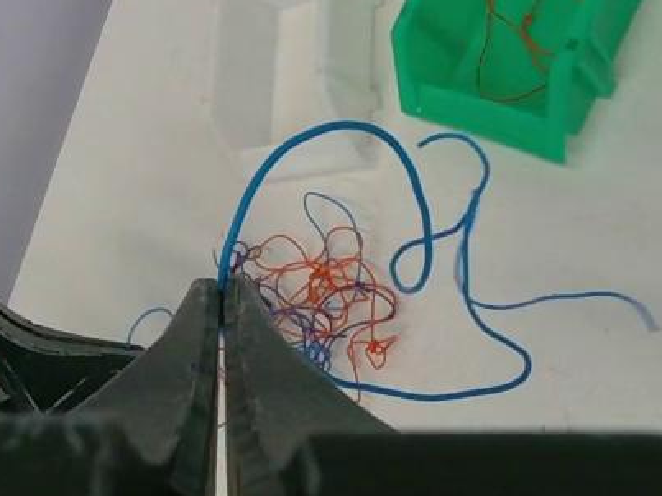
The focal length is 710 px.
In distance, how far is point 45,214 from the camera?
2.577 feet

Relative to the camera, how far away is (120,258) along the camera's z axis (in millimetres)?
698

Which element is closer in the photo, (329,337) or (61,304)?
(329,337)

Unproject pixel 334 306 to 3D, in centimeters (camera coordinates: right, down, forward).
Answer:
(0.0, 4.4, 55.0)

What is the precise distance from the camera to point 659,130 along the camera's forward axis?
44.8 centimetres

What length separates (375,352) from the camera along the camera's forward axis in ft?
1.72

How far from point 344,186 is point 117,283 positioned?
0.27 meters

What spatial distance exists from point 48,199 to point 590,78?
1.960 ft

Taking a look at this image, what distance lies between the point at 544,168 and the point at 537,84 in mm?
58

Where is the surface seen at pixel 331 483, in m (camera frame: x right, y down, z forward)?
(0.000, 0.010, 0.032)

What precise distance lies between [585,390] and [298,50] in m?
0.35

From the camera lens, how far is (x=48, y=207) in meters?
0.78

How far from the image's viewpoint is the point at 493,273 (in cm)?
48.8

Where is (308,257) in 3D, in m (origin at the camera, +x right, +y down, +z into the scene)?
(-0.020, 0.007, 0.570)

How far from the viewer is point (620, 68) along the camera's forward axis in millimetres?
466

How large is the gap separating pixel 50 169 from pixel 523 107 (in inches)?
23.39

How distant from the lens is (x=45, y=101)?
81.3 centimetres

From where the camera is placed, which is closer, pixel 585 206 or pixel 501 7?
pixel 585 206

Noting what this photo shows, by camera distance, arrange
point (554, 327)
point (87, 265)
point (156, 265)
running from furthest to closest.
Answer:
point (87, 265) > point (156, 265) > point (554, 327)

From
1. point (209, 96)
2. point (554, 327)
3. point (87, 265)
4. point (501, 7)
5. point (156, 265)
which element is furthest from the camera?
point (87, 265)

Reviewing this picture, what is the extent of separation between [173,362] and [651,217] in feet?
1.33

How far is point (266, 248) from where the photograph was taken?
0.59m

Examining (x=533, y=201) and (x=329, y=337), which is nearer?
(x=533, y=201)
